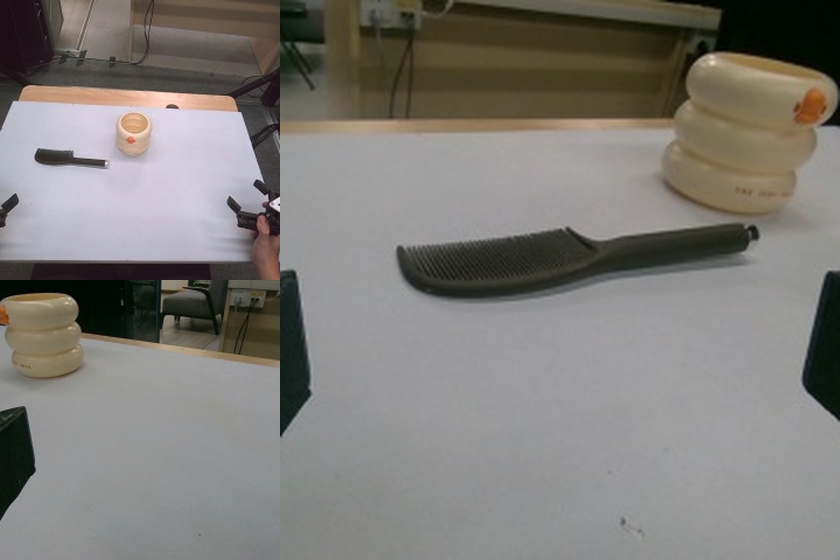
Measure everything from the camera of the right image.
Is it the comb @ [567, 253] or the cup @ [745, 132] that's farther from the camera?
cup
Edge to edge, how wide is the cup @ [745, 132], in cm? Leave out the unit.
9.5
